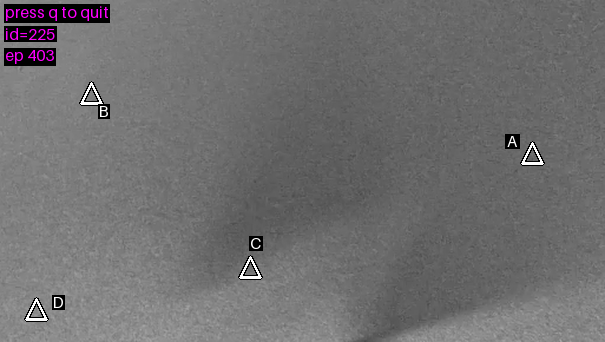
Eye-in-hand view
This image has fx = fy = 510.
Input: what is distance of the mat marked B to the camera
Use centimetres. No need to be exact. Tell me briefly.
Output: Somewhere near 14cm.
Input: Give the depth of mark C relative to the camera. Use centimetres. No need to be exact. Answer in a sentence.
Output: That's 14cm.
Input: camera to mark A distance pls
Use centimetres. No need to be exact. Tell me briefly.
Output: Somewhere near 13cm.
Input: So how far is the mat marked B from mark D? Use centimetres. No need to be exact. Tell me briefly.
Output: 7cm
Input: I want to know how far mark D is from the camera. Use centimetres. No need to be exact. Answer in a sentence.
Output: Mark D sits about 14cm away.
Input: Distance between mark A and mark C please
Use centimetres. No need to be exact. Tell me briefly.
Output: Close to 8cm.
